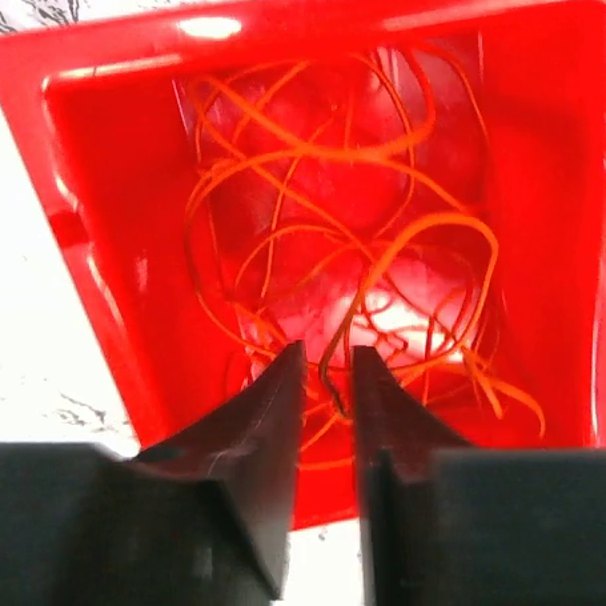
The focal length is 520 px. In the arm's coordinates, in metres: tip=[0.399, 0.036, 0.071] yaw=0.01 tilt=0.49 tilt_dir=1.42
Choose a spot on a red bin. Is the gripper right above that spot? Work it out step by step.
Red bin: pixel (546, 40)
Spot straight below the gripper: (325, 292)
Offset right in the image ~ 0.049 m
Offset up in the image ~ 0.082 m
Image right, in the arm's axes = (cos(yaw), sin(yaw)) = (cos(0.01), sin(0.01)) = (1.000, 0.010)
Image up, in the arm's axes = (-sin(yaw), cos(yaw)) = (-0.010, 1.000)
Move = offset right * image right + offset up * image up = 0.049 * (1.000, 0.010) + 0.082 * (-0.010, 1.000) = (0.048, 0.082) m
Target = tip + move = (0.399, 0.036) + (0.048, 0.082) = (0.447, 0.118) m
Distance to move = sqrt(0.048**2 + 0.082**2) = 0.095 m
Lined up (within 0.02 m)? 0.095 >= 0.02, so no
